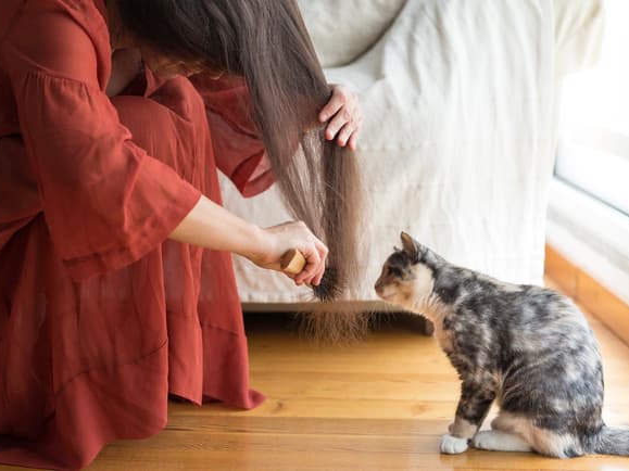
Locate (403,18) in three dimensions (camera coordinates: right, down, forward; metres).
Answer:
(0.17, -0.41, 1.88)

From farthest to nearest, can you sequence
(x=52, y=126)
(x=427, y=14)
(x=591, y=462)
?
(x=427, y=14) > (x=591, y=462) > (x=52, y=126)

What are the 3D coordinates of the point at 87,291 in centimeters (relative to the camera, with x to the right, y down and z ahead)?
(-32, 8, 139)

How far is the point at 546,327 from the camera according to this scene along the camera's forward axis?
4.64 ft

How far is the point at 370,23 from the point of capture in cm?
198

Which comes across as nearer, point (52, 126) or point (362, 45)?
point (52, 126)

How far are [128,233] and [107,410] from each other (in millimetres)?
419

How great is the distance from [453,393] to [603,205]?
841 mm

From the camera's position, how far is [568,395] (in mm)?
1370

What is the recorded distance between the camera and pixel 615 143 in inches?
74.1

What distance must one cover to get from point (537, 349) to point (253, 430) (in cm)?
45

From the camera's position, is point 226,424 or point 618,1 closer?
point 226,424

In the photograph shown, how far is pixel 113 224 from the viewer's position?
110cm

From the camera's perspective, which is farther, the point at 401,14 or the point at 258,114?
the point at 401,14

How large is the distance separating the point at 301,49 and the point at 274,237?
23 centimetres

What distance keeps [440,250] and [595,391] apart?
48cm

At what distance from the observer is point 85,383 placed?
4.63 feet

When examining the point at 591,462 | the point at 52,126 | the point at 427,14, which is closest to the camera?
the point at 52,126

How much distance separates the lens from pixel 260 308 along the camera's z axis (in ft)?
6.21

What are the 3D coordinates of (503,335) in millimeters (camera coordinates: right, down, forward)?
(274, 146, 1428)

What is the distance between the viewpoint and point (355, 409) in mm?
1616

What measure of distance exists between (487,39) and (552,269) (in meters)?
0.92

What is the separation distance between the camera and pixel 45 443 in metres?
1.44
